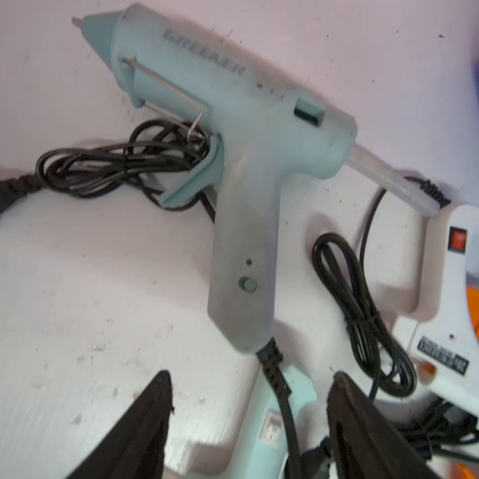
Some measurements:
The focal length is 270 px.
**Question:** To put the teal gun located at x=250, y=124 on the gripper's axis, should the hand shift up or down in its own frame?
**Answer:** You'd move up.

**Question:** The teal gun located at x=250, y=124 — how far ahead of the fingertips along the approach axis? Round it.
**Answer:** 9 centimeters ahead.

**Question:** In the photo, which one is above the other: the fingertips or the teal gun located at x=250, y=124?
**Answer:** The teal gun located at x=250, y=124 appears above the fingertips in the photo.

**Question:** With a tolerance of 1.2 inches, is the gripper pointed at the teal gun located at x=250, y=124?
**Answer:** No

